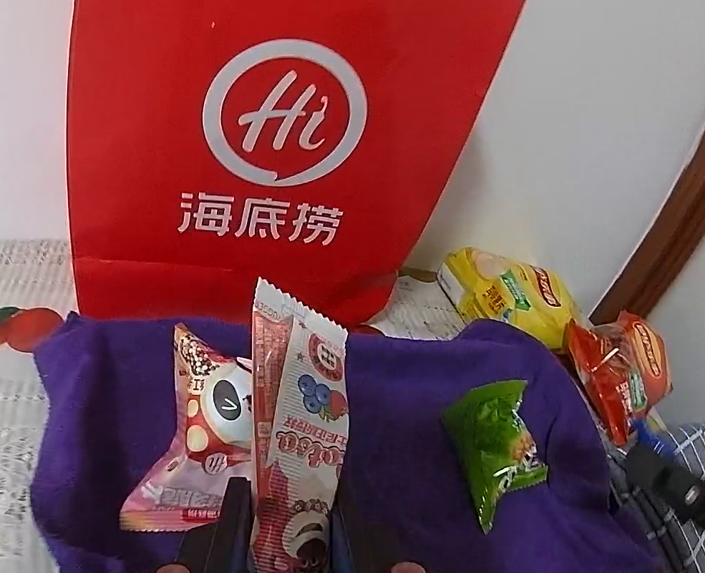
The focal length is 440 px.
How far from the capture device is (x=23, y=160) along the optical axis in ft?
0.884

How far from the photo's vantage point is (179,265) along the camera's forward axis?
256mm

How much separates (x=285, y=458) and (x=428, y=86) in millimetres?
212

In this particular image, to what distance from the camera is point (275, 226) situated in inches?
10.17

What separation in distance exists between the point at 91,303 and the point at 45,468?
0.136 meters

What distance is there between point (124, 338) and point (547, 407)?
29.7cm

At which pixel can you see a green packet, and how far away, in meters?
(499,448), 0.233 meters

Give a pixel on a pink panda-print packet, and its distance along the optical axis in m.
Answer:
(198, 433), 0.158 m

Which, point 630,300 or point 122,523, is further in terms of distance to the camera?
point 630,300

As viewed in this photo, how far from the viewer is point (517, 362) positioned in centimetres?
32.8

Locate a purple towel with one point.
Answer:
(438, 476)

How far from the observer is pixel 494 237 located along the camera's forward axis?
48.4cm

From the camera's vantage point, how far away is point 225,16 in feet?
0.571

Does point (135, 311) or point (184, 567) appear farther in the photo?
point (135, 311)

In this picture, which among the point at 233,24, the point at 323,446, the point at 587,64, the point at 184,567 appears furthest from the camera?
the point at 587,64

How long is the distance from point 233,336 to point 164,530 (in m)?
0.116

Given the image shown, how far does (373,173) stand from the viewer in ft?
0.837

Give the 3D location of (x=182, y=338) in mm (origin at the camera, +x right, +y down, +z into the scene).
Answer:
(-72, 21, 177)

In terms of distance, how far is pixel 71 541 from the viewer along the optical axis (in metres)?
0.115

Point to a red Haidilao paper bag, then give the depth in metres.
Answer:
[273, 111], 0.213 metres

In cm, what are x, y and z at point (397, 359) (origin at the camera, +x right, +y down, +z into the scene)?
(3.0, 4.7, 28.7)
